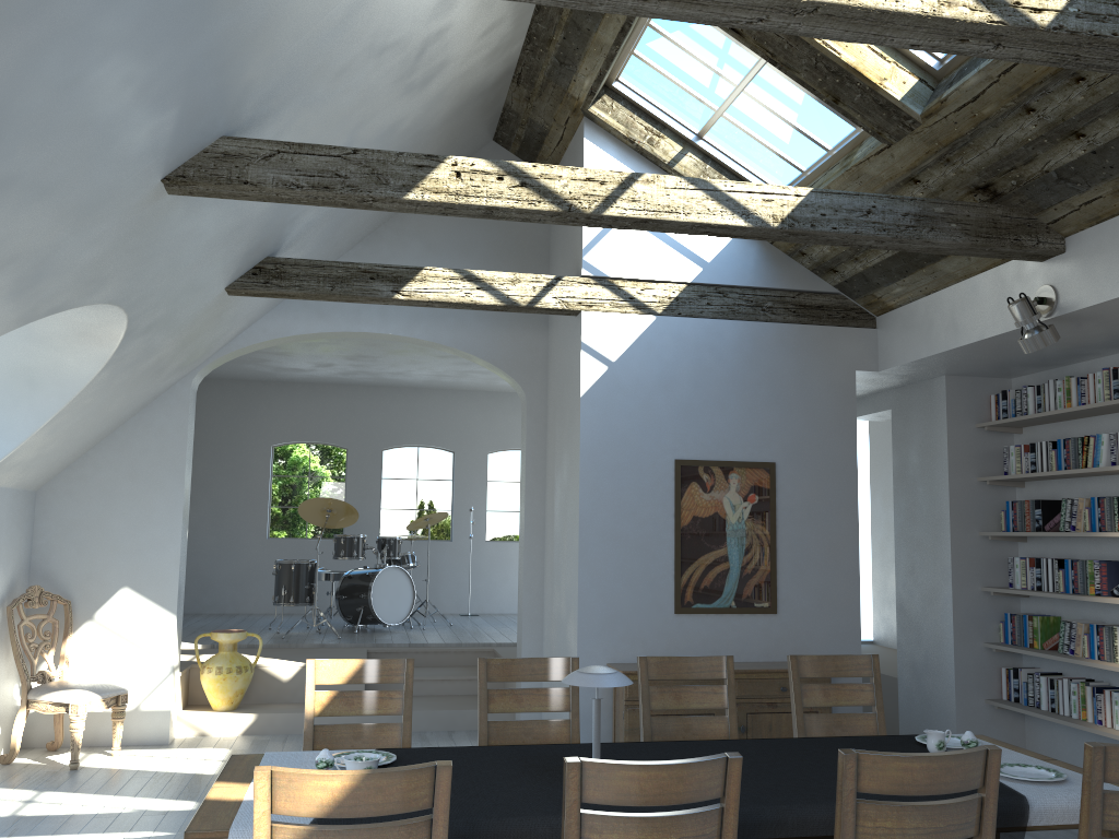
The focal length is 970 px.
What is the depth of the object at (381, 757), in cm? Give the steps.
Edges: (333, 759), (396, 759)
True span: about 22.3 cm
Span in pixels = 396 - 333 = 63 px
Depth = focal length * true span / span in pixels = 970 * 22.3 / 63 = 343.3 cm
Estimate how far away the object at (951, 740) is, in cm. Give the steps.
Edges: (915, 740), (979, 745)
True span: about 25.8 cm
Span in pixels = sqrt((979 - 915)^2 + (745 - 740)^2) = 64 px
Depth = focal length * true span / span in pixels = 970 * 25.8 / 64 = 391.0 cm
